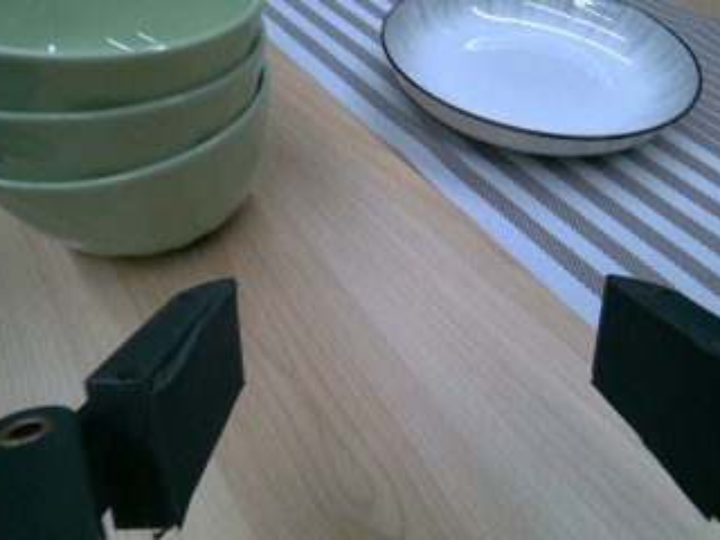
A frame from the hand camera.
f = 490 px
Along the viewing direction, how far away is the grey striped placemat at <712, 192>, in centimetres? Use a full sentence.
In camera coordinates, the grey striped placemat at <712, 192> has a depth of 25.1 cm.

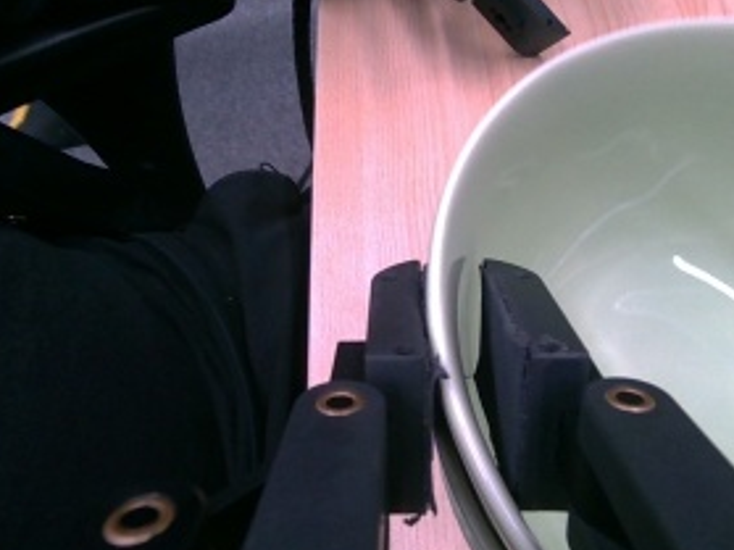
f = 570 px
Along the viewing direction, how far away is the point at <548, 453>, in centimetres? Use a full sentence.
In camera coordinates, the point at <548, 453> has a depth of 6.7 cm.

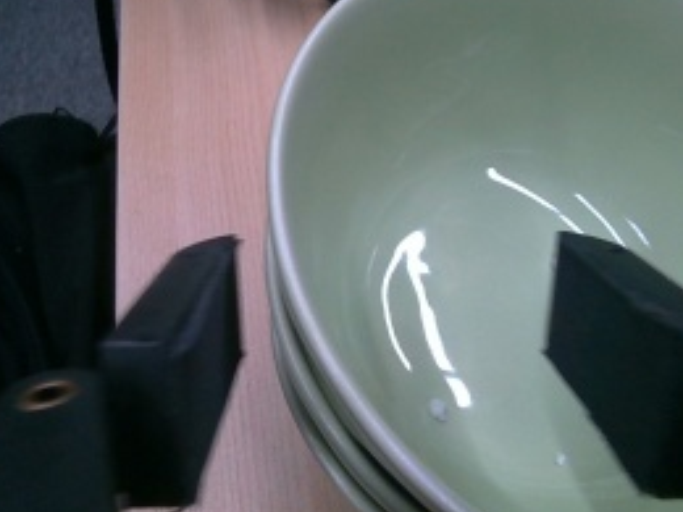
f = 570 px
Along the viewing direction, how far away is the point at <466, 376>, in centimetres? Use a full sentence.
In camera coordinates, the point at <466, 376> has a depth of 16.4 cm.

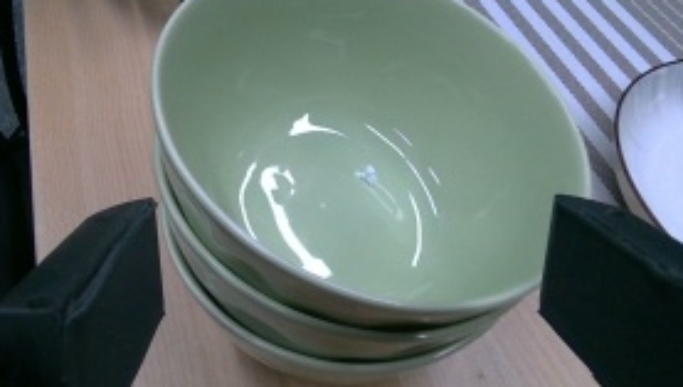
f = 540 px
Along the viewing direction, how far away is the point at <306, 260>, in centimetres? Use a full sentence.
In camera coordinates, the point at <306, 260> has a depth of 18.4 cm.

